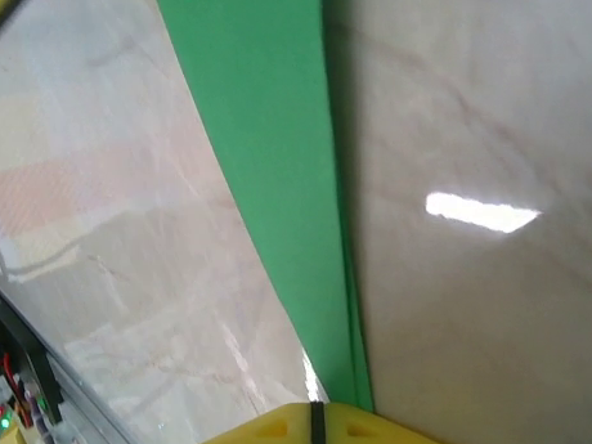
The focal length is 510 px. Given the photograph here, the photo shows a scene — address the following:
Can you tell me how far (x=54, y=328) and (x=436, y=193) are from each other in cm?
26.3

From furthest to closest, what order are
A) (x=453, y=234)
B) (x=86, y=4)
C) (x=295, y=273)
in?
(x=86, y=4) > (x=295, y=273) > (x=453, y=234)

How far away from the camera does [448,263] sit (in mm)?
62

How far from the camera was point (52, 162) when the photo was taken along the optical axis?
0.17m

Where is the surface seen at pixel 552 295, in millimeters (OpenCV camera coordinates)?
(27, 8, 53)

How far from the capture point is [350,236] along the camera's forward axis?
0.07 meters

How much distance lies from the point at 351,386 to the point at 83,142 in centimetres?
10.1

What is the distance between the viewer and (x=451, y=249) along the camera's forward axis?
6.1cm

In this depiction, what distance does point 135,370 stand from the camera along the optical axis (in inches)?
7.20

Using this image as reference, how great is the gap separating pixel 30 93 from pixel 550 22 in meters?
0.16

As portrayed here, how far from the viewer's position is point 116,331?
184mm

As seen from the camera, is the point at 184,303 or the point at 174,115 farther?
the point at 184,303

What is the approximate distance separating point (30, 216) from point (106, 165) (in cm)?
10.7

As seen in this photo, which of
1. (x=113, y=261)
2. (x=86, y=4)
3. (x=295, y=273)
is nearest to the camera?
(x=295, y=273)

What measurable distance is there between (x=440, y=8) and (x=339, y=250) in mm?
35

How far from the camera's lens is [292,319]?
9.0 centimetres

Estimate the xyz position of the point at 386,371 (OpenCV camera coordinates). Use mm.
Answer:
(14, 23, 78)

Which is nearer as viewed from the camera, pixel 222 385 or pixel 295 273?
pixel 295 273

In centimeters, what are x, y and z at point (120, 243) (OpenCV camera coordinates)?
(-5.0, 0.6, 14.7)

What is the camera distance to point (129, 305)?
16.1cm

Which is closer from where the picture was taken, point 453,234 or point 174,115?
point 453,234

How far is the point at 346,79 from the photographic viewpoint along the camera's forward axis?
0.06m
